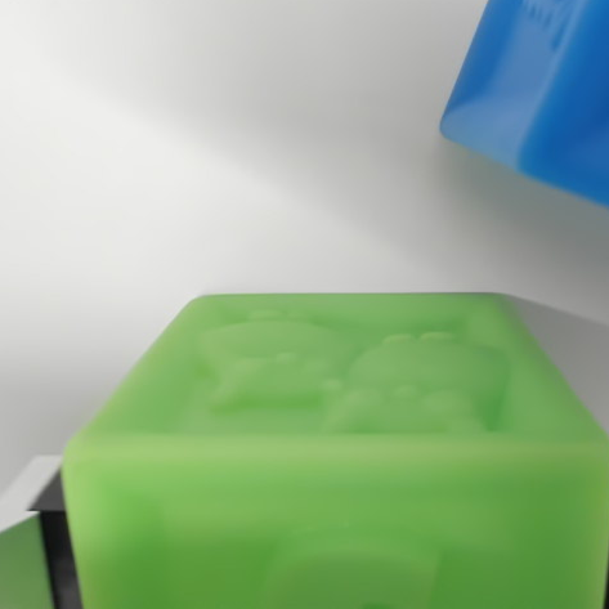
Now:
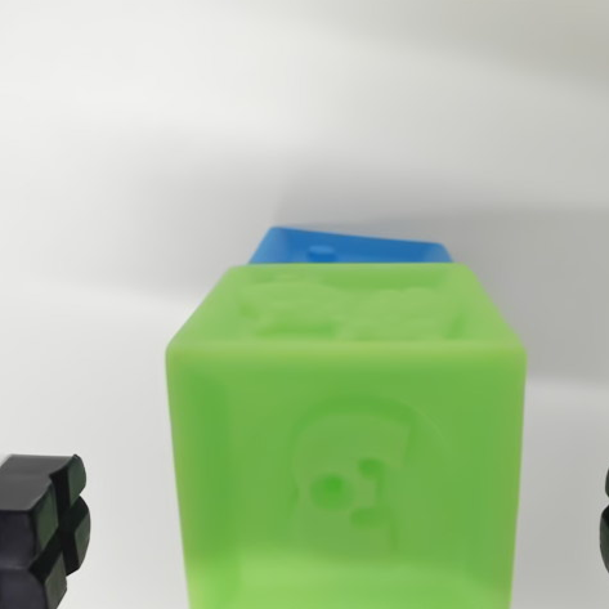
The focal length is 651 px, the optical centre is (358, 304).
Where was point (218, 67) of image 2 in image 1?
out of view
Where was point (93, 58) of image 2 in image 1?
out of view
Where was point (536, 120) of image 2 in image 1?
out of view
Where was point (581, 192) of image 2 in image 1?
out of view
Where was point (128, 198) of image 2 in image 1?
out of view
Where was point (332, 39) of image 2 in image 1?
out of view
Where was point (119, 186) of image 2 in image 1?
out of view
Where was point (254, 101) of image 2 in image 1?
out of view
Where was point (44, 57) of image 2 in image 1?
out of view
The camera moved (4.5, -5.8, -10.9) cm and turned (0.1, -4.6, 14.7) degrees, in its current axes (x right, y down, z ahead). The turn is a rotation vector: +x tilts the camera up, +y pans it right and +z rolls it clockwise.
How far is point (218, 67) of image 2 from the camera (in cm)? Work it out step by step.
Match in image 1: out of view, so can't triangulate
Estimated depth ≈ 18.4 cm
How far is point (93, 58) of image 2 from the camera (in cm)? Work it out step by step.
Match in image 1: out of view, so can't triangulate
Estimated depth ≈ 18.4 cm
